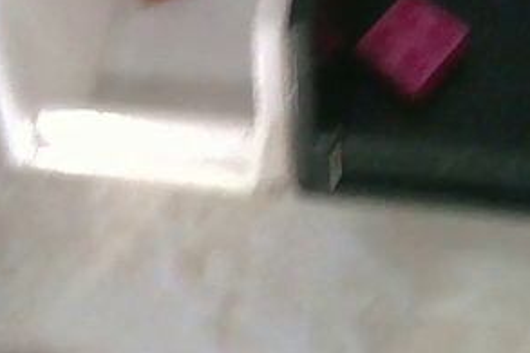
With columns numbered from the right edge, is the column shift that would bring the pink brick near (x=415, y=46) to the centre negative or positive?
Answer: Positive.
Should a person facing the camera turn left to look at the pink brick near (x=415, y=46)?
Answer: Yes.
